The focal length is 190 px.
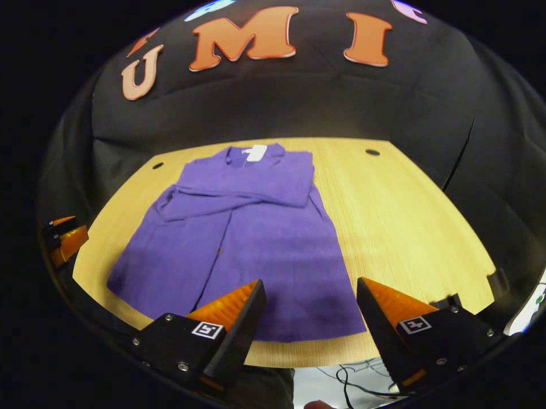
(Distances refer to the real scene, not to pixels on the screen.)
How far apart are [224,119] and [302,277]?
2.061 feet

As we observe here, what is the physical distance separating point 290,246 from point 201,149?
0.615 meters

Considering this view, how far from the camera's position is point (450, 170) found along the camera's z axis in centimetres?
54.2

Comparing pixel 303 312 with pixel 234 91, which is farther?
pixel 234 91

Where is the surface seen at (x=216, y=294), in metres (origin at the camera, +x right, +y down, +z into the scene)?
(-0.082, 0.136, 0.214)

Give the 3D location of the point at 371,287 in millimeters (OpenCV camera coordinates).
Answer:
(72, 72, 111)

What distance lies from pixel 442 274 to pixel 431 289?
0.043 meters

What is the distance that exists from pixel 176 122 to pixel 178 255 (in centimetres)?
60.2

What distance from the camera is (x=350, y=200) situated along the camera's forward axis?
0.348 m

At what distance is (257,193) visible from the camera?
352 mm

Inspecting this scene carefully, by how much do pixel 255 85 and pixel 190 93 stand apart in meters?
0.235

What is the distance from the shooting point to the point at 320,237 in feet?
0.908

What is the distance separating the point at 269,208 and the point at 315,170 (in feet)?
0.653

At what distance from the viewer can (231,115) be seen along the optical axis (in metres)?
0.575

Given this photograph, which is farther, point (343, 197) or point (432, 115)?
point (432, 115)

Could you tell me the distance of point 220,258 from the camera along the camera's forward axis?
260mm

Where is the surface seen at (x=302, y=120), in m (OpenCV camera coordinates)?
(0.094, -0.342, 0.581)

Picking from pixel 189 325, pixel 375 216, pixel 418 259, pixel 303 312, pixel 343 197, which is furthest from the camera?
pixel 343 197

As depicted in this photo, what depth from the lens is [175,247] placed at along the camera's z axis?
0.907 feet

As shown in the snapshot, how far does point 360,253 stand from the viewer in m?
0.250

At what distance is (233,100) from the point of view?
519 millimetres

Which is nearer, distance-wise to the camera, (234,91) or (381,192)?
(381,192)

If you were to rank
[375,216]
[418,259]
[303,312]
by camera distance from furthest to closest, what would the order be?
[375,216] → [418,259] → [303,312]
